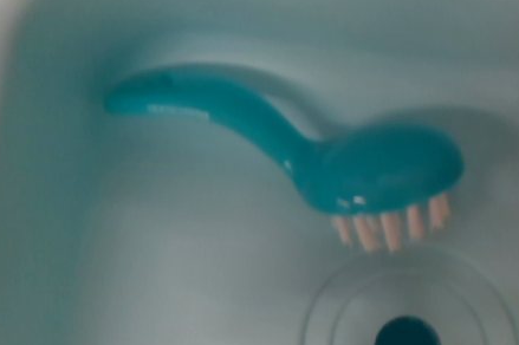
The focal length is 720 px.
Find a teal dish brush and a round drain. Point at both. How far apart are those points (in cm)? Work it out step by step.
Teal dish brush: pixel (376, 176), depth: about 17.3 cm
Round drain: pixel (415, 320), depth: about 19.9 cm
Offset in the image plane: about 4.3 cm
Depth offset = 19.9 - 17.3 = 2.6 cm
Distance = sqrt(offset in the image plane^2 + depth offset^2) = sqrt(4.3^2 + 2.6^2) = 5.0 cm
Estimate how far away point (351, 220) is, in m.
0.178
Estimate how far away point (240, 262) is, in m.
0.205
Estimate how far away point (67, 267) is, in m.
0.197
